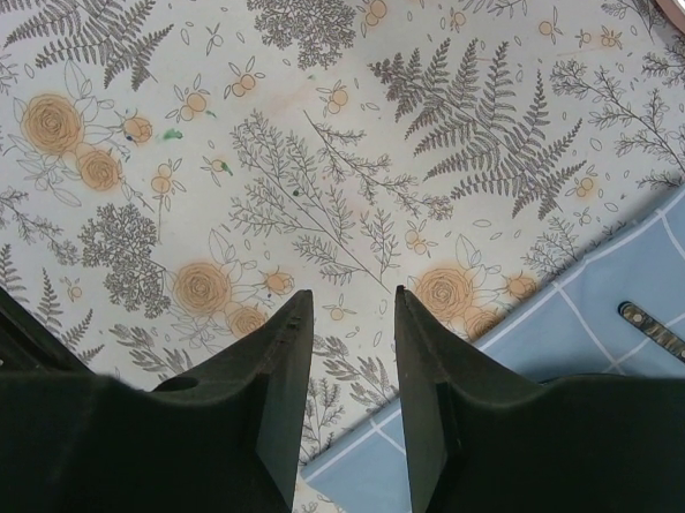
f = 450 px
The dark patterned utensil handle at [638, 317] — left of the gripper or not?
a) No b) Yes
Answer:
a)
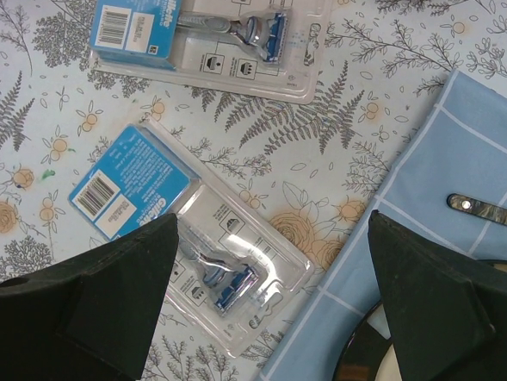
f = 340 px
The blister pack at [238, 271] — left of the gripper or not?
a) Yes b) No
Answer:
a)
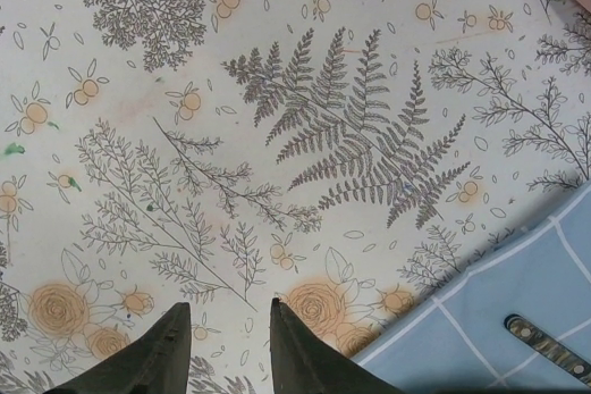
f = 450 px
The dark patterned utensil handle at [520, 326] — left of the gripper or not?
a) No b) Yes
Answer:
a)
